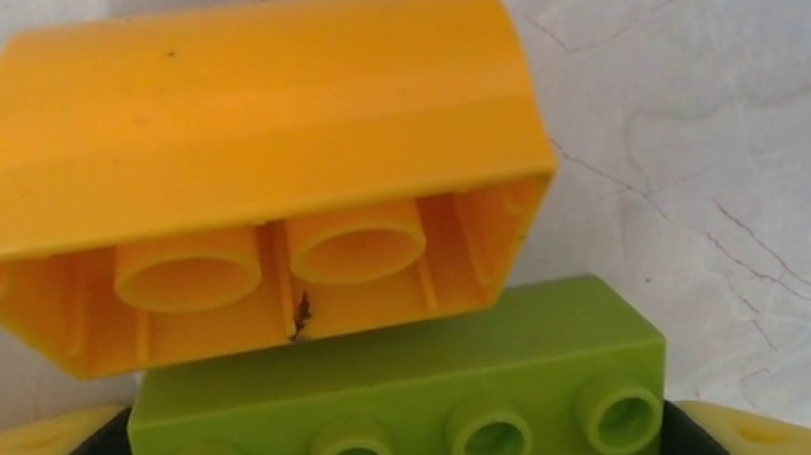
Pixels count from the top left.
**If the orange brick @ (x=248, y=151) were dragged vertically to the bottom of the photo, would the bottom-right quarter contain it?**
No

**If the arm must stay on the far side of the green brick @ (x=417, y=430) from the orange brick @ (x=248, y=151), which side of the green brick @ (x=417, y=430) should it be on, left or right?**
Right

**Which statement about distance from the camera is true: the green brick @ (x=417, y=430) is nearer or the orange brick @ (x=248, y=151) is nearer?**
The orange brick is nearer

